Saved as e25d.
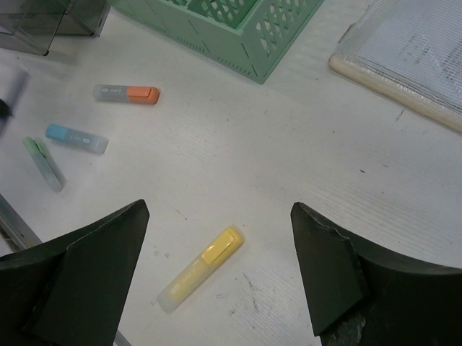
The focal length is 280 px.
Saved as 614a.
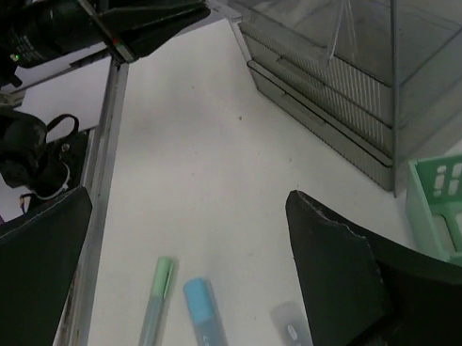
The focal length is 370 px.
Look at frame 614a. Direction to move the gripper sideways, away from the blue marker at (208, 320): left.
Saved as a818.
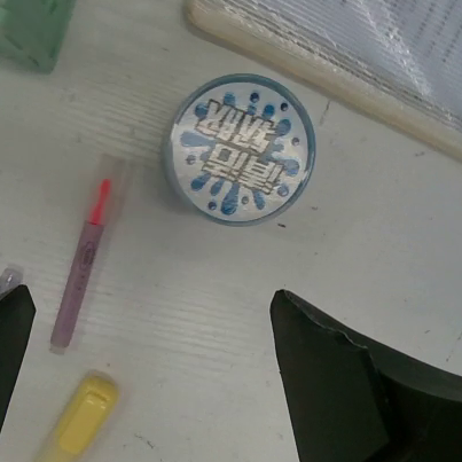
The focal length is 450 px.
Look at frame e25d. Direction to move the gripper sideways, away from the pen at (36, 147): right.
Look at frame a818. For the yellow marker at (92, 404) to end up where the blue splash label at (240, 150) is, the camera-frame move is 3 inches right, 5 inches up and 3 inches back.
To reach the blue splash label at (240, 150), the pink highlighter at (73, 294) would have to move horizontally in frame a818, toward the right.
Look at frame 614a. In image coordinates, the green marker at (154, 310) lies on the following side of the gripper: left.
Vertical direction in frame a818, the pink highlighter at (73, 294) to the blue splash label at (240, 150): up.
